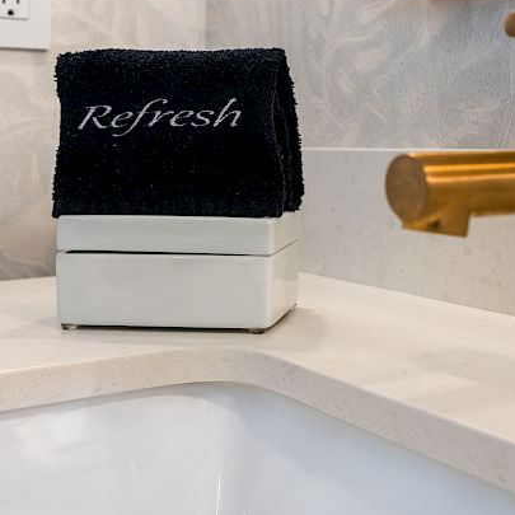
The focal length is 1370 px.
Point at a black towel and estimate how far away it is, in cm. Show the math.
Location: (176, 132)
Endpoints: (61, 130), (298, 135)
Size in the image = √((298 − 61)² + (135 − 130)²) = 237 px
Real size ≈ 13.9 cm
Distance = focal length × real size / size in the image = 1370 × 13.9 / 237 = 80.4 cm
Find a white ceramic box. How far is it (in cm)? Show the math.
Location: (177, 270)
Endpoints: (57, 272), (296, 270)
Size in the image = √((296 − 57)² + (272 − 270)²) = 239 px
Real size ≈ 14.1 cm
Distance = focal length × real size / size in the image = 1370 × 14.1 / 239 = 80.8 cm
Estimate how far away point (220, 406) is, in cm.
78.4
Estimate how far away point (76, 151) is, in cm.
80.6
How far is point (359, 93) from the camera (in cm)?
98.3
